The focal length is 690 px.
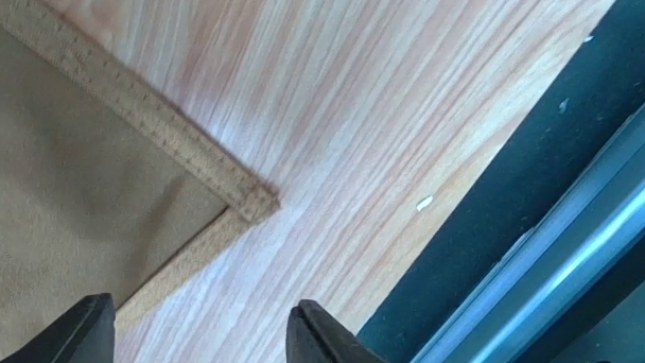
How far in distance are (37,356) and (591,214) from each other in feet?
0.492

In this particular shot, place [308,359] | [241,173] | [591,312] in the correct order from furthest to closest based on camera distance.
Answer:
[591,312] → [241,173] → [308,359]

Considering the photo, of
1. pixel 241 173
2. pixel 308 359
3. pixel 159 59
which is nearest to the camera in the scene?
pixel 308 359

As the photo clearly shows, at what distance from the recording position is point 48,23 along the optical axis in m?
0.130

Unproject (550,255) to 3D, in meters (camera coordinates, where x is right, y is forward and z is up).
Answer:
(0.062, 0.205, -0.021)

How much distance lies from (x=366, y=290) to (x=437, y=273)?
33 millimetres

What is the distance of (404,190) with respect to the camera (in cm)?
17.0

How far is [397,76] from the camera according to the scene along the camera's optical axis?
5.97 inches

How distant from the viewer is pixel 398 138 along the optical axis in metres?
0.161

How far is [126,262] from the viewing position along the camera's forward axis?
169 mm

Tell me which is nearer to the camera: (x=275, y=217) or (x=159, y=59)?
(x=159, y=59)

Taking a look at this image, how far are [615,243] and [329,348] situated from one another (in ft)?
0.372

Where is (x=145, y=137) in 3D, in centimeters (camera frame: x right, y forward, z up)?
(-3.9, 14.9, 1.0)

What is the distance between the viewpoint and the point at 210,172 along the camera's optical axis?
15.7 centimetres

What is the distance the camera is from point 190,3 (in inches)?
5.25

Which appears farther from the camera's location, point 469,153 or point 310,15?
point 469,153

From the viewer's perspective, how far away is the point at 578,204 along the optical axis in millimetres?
200

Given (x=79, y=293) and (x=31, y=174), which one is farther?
(x=79, y=293)

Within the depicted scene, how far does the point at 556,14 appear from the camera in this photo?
0.150 m

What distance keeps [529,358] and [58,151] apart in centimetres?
15.0

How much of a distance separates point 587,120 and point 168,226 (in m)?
0.111

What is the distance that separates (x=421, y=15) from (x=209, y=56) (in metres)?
0.043

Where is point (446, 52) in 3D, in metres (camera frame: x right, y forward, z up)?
(0.024, 0.150, 0.026)
